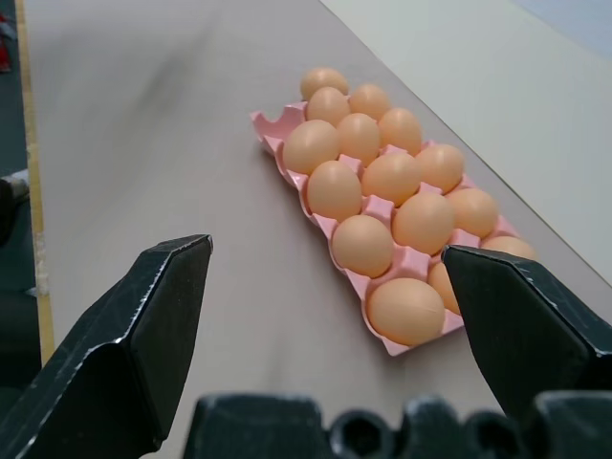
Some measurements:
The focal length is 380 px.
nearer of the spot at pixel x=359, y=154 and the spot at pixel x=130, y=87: spot at pixel x=359, y=154
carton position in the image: x=277, y=126
